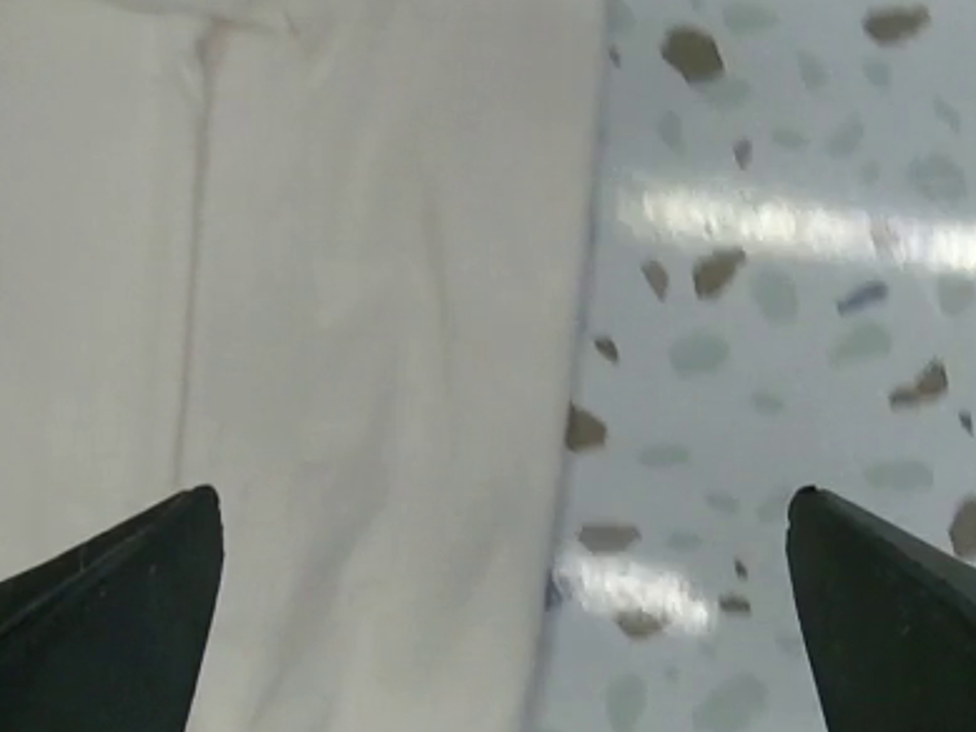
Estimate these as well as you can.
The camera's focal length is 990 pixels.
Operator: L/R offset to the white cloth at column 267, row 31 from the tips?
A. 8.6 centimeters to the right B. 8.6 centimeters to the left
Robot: B.
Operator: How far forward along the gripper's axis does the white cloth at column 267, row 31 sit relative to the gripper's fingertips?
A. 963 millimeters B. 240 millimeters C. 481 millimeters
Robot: B.
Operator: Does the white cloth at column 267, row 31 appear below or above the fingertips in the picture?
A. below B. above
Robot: B.
